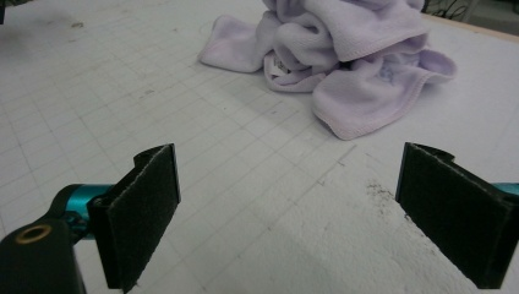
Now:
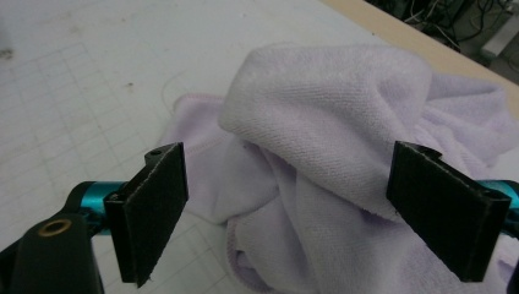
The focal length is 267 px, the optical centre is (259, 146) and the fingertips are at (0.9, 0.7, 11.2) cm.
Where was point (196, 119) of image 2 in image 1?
[229, 31]
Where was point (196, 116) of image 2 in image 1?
[229, 29]
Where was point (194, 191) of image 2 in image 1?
[235, 60]
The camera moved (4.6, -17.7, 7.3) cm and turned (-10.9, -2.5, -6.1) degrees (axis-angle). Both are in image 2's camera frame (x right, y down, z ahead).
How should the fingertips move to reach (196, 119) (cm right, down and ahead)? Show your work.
Match in image 1: (229, 31)
Lens distortion: small
Corrected for the turn = (229, 31) rotated by (10.9, 2.5, 6.1) degrees = (255, -37)
Parallax in y = -37 - 119 = -156 px
Pixels from centre = -37 - 146 = -183 px
Depth = (focal length * move down - pixels from centre * move ahead) / parallax = (267 * (-17.7) - (-183) * 7.3) / (-156) = (-4725.9 - (-1335.9)) / (-156) = -3390 / (-156) = 21.7 cm
Right of the camera = (x - centre x) * depth / focal length = (196 - 259) * 21.7 / 267 = -5.1 cm
Down from the camera = (y - centre y) * depth / focal length = (119 - 146) * 21.7 / 267 = -2.2 cm
From the fingertips = (right, down, depth) - fingertips = (-5.1, -2.2, 21.7) - (0.9, 0.7, 11.2) = (-6.0, -2.9, 10.5) cm
Is that point where the fingertips would close? no
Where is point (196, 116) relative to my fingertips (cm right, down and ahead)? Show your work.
Match in image 1: (229, 29)
Lens distortion: small
Corrected for the turn = (229, 29) rotated by (10.9, 2.5, 6.1) degrees = (255, -40)
Parallax in y = -40 - 116 = -156 px
Pixels from centre = -40 - 146 = -186 px
Depth = (focal length * move down - pixels from centre * move ahead) / parallax = (267 * (-17.7) - (-186) * 7.3) / (-156) = (-4725.9 - (-1357.8)) / (-156) = -3368.1 / (-156) = 21.6 cm
Right of the camera = (x - centre x) * depth / focal length = (196 - 259) * 21.6 / 267 = -5.1 cm
Down from the camera = (y - centre y) * depth / focal length = (116 - 146) * 21.6 / 267 = -2.4 cm
From the fingertips = (right, down, depth) - fingertips = (-5.1, -2.4, 21.6) - (0.9, 0.7, 11.2) = (-6.0, -3.1, 10.4) cm
Is that point where the fingertips would close? no
